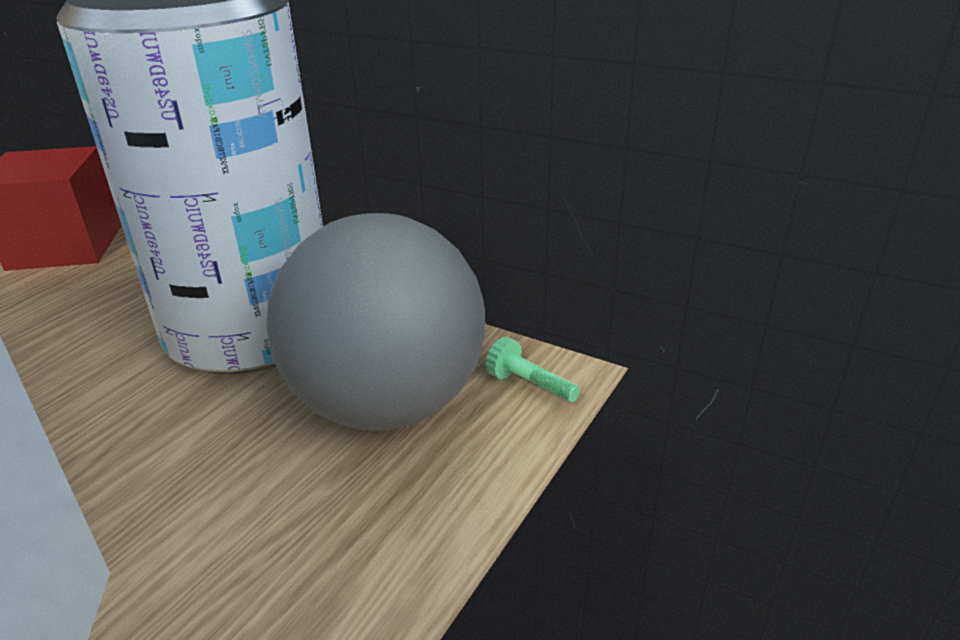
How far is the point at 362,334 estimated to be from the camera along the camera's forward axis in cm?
19.4

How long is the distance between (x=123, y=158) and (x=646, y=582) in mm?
453

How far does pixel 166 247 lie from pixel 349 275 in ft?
0.239

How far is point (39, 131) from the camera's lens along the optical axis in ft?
1.982

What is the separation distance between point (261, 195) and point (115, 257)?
149mm

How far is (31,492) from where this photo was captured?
6.14 inches

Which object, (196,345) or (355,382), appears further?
(196,345)

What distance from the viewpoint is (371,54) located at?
0.415m

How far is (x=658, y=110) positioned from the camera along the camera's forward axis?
354mm

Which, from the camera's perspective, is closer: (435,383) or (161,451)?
(435,383)

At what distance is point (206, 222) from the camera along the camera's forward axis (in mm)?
225

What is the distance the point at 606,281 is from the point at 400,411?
234 millimetres

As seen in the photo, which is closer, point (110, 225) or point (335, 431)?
point (335, 431)

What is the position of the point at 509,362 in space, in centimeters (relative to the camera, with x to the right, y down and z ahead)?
(1.0, 1.4, 24.9)

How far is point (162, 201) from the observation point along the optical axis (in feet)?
0.726

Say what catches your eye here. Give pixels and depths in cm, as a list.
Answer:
- can [200,160]: 21.5 cm
- cube [55,209]: 31.8 cm

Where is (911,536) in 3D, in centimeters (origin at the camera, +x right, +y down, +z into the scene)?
(24.0, 12.0, 40.6)

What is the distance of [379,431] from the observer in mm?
235
